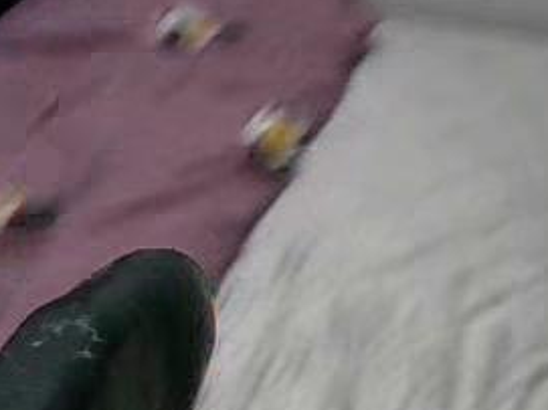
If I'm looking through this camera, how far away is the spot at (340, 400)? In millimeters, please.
around 620 mm
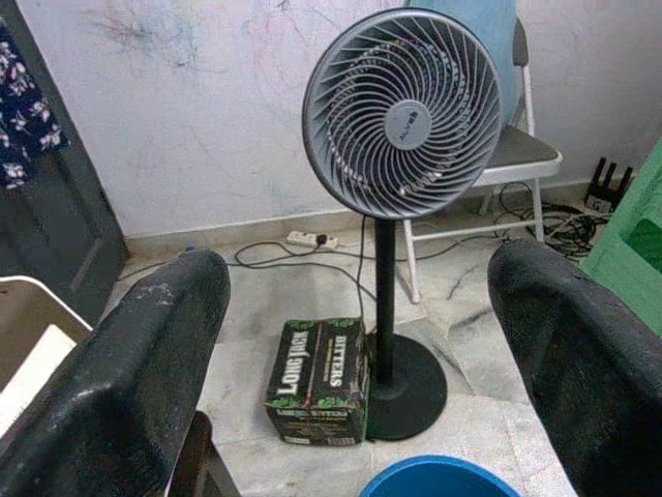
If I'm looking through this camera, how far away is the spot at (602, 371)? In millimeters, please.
around 63 mm
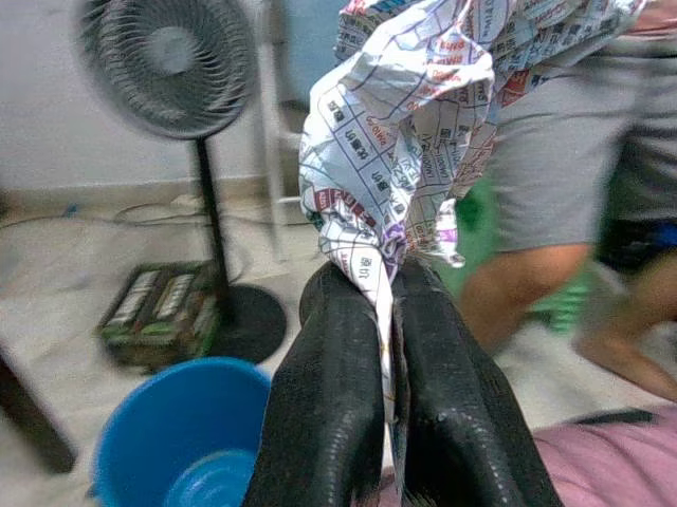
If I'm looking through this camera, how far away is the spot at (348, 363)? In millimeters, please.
around 61 mm
